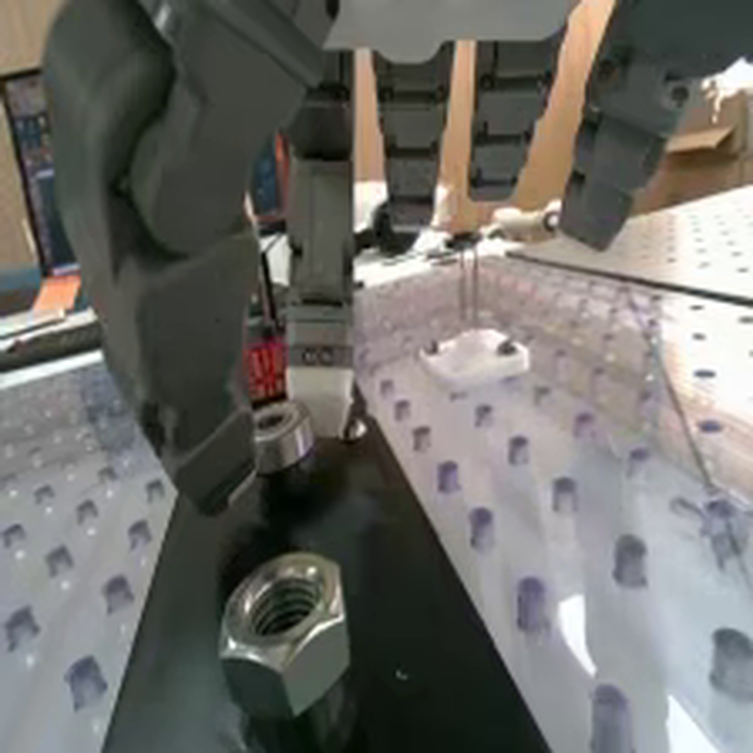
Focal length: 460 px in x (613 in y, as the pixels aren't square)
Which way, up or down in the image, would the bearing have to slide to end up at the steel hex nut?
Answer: down
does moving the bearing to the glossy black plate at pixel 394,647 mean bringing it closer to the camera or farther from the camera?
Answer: closer
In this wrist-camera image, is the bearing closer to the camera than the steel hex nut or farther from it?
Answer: farther
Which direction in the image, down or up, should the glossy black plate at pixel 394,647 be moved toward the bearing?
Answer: up
